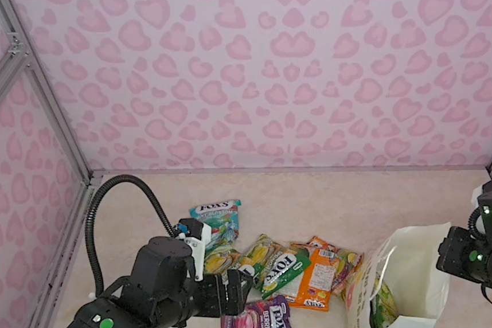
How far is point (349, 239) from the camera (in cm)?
108.2
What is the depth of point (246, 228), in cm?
110.4
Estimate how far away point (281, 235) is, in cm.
108.5
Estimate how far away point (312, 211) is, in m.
1.14
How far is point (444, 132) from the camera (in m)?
1.18
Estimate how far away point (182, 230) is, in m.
0.63
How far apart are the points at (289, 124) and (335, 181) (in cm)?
21.0
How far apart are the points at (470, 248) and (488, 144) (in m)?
0.75
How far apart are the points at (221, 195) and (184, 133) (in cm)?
19.3
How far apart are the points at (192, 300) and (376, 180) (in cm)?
76.9
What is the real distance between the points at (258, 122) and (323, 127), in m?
0.17
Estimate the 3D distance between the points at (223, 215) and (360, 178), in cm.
41.6
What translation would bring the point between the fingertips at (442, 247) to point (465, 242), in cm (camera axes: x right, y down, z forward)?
-0.9, -1.7, -10.1
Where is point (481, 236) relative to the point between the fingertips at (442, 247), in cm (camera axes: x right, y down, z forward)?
1.5, -2.4, -9.9
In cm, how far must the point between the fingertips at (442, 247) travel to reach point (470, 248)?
11.6
